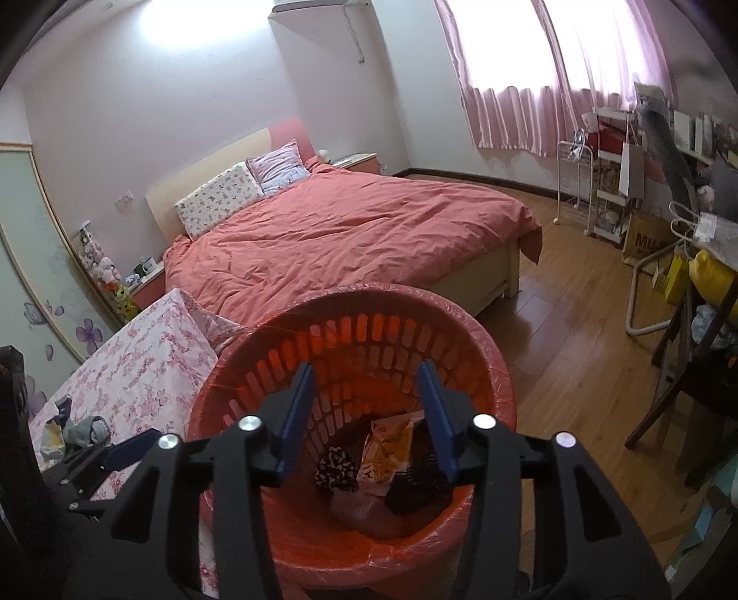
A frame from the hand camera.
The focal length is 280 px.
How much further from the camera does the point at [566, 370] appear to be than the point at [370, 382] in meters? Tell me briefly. By about 0.47m.
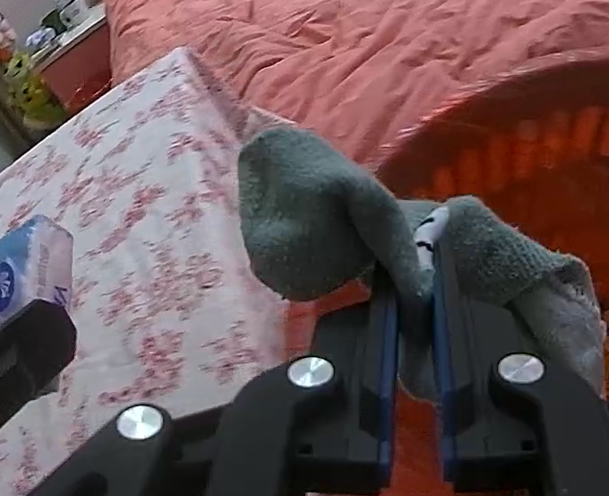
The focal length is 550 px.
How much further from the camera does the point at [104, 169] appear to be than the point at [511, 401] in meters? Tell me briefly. By about 0.35m.
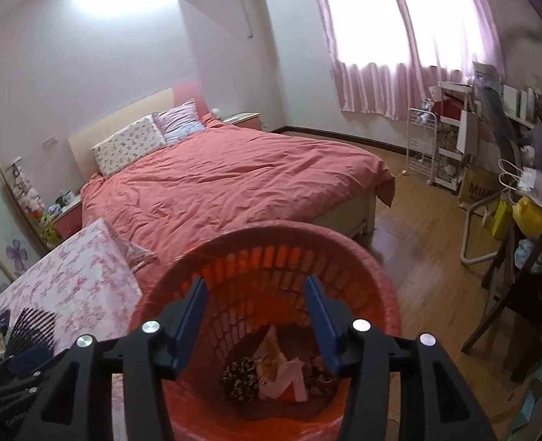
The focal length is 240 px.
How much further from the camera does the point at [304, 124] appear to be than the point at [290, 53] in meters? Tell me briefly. By about 0.52m.
